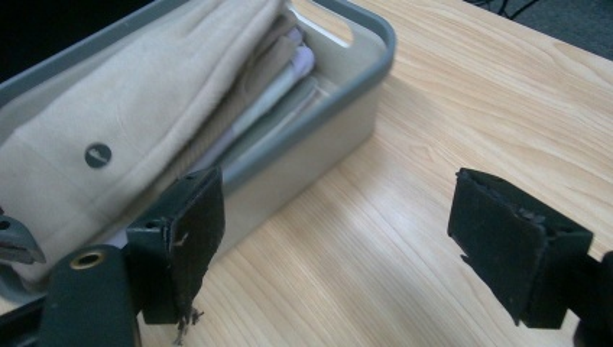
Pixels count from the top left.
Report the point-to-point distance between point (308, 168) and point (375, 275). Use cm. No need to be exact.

My estimate is 9 cm.

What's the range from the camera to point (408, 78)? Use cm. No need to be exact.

It's about 30 cm away.

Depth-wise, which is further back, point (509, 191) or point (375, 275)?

Probably point (375, 275).

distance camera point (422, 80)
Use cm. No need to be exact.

That's 30 cm.

